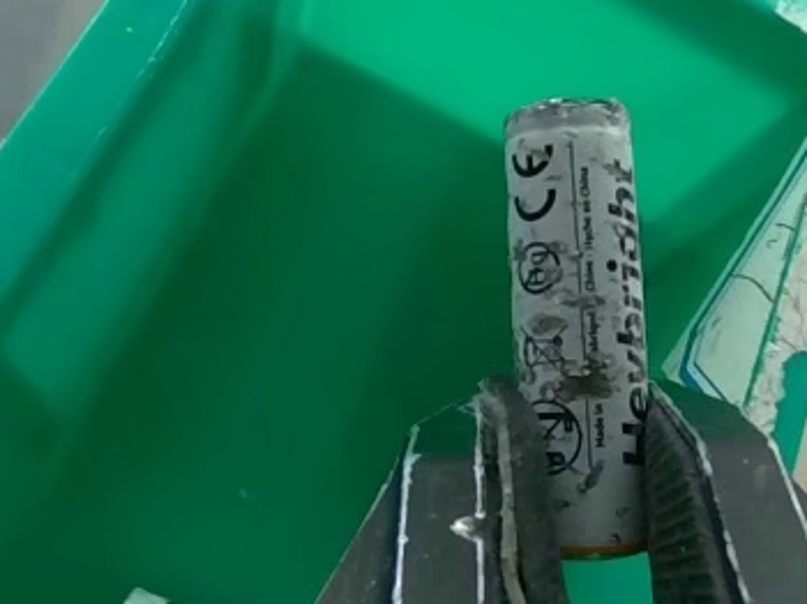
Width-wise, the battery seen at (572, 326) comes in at 14 millimeters.
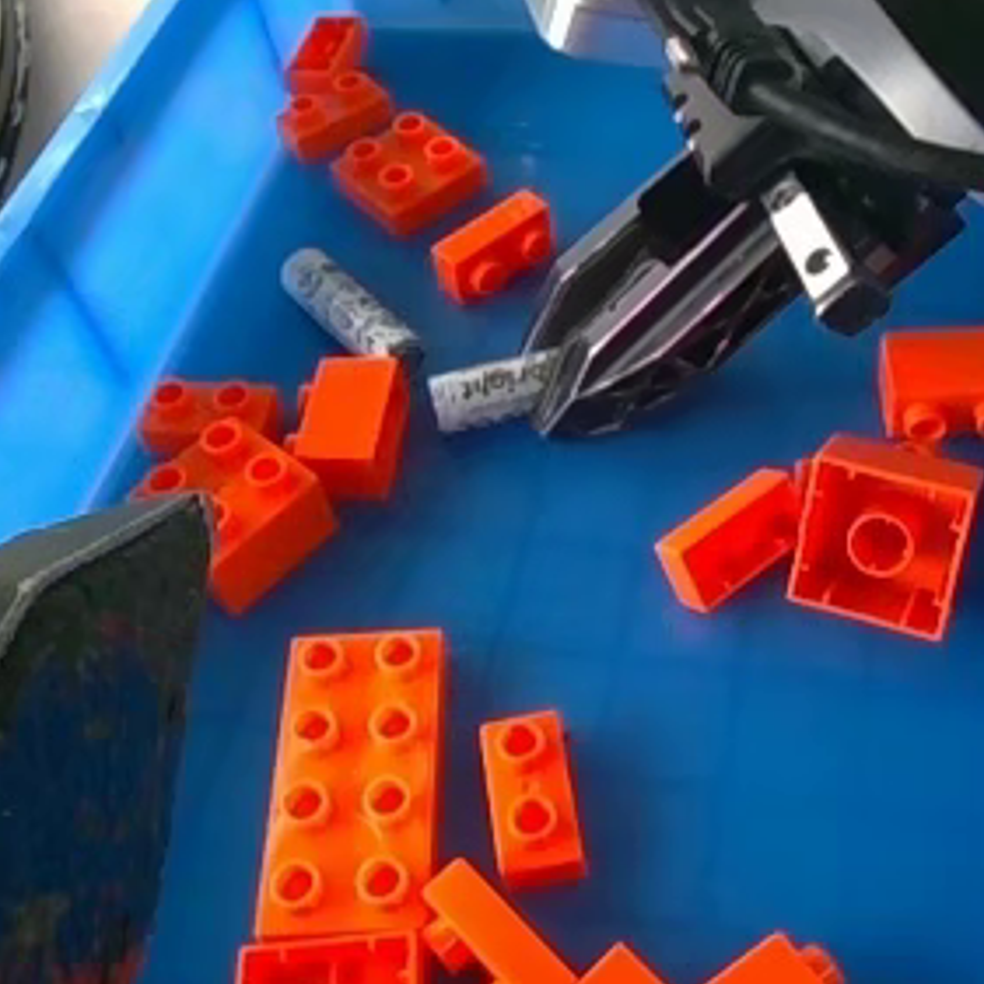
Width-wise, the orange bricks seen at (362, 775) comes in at 31 millimeters.
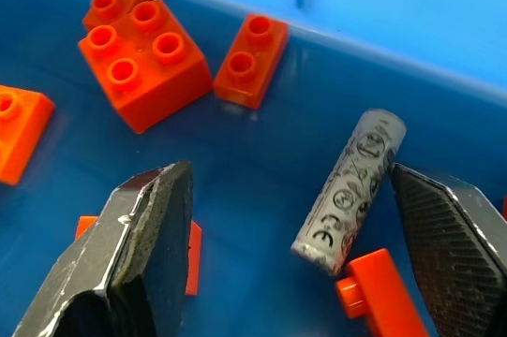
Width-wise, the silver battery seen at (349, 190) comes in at 13 millimeters.
